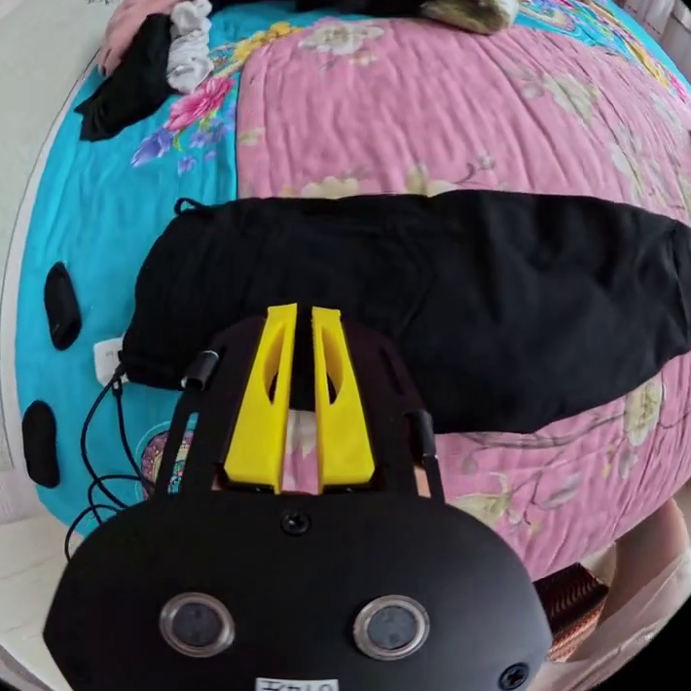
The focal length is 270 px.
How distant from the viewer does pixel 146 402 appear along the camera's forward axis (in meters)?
0.24

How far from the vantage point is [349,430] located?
0.08 m

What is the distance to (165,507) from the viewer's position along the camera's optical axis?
0.05m

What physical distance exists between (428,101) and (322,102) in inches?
4.70

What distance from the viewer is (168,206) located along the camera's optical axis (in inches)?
9.64

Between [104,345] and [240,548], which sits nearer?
[240,548]

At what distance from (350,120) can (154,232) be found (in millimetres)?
256

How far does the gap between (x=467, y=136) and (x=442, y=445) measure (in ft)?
0.94

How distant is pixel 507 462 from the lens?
0.20 meters

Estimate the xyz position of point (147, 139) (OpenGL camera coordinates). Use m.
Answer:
(-0.288, 0.300, -0.257)

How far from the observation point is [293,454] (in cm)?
21.4

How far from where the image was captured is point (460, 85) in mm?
212

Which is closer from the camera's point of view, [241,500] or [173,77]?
[241,500]

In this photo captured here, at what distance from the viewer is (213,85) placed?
10.03 inches

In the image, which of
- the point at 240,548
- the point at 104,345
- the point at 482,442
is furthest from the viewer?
the point at 104,345

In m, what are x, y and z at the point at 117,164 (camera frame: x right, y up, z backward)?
(-0.343, 0.267, -0.258)

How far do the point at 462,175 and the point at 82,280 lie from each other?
0.48 metres

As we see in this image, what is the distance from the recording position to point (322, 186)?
0.23m

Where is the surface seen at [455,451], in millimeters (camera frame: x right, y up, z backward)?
(88, -84, -202)

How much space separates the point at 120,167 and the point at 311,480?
0.48 m

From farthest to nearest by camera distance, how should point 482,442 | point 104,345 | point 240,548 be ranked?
point 104,345
point 482,442
point 240,548

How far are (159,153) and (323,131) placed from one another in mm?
234
